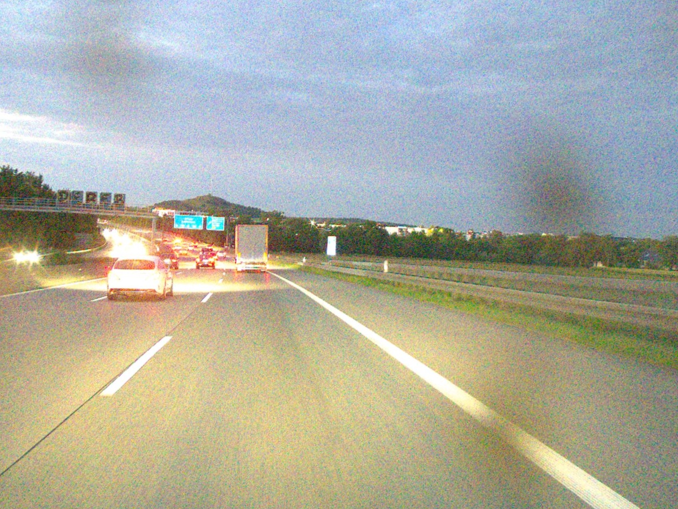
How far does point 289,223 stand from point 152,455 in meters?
61.5

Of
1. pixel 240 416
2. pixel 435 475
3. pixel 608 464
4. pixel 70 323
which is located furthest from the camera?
pixel 70 323

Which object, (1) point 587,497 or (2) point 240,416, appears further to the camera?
(2) point 240,416

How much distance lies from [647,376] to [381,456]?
594 centimetres

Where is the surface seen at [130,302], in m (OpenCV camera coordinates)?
(-6.39, 1.41, 25.44)

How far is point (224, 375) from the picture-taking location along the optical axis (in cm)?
1057

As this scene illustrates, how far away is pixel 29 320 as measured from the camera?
61.1 ft

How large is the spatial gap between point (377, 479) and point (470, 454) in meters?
1.10

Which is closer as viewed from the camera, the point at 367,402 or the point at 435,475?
the point at 435,475

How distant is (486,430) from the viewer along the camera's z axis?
747 cm

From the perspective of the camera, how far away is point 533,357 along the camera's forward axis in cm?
1310

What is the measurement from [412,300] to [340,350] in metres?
15.6

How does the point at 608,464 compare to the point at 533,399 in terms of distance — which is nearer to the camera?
the point at 608,464

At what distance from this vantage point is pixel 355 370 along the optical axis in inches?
442

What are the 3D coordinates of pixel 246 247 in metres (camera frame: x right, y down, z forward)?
(-7.44, -0.50, 67.38)

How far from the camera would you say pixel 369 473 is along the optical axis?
19.5 feet

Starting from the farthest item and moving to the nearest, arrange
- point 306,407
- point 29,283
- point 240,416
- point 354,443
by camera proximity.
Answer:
point 29,283 → point 306,407 → point 240,416 → point 354,443

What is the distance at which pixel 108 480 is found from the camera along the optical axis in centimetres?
556

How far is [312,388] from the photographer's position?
975 centimetres

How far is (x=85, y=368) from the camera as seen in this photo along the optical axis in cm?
1094

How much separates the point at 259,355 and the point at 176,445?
243 inches

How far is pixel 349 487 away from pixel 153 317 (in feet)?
49.1

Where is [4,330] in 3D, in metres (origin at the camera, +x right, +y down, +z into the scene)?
(-6.57, 1.42, 16.12)
